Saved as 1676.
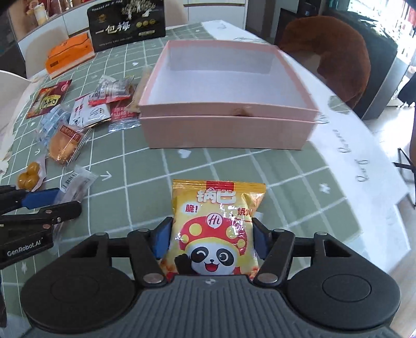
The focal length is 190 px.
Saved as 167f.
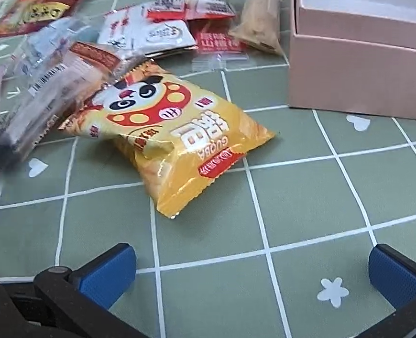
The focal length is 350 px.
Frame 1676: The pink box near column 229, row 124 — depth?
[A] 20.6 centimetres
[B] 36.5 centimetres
A
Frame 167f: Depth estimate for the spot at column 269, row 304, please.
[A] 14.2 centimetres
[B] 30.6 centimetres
A
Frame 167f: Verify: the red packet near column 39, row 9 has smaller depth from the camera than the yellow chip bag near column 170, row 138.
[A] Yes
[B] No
B
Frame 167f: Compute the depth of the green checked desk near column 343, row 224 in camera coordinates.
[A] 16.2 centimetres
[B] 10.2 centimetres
A
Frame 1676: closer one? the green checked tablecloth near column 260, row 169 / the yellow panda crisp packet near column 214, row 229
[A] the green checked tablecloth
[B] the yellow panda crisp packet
B
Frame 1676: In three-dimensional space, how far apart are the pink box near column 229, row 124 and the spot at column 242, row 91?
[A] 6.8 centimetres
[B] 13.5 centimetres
B
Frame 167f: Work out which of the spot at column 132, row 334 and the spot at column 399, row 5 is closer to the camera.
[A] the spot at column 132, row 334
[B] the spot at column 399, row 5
A
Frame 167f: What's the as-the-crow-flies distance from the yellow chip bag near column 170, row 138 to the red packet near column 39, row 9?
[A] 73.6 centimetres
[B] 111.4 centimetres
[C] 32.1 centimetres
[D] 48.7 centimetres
C
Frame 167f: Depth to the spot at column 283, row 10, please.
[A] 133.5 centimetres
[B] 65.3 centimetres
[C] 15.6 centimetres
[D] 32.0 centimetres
D
